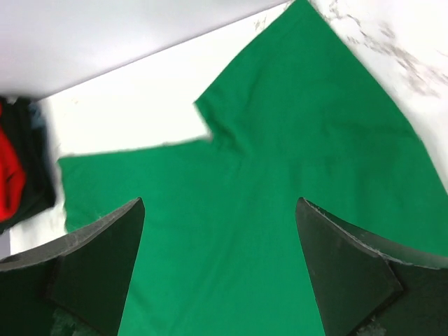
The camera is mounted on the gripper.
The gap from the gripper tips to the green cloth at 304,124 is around 16.2 cm.
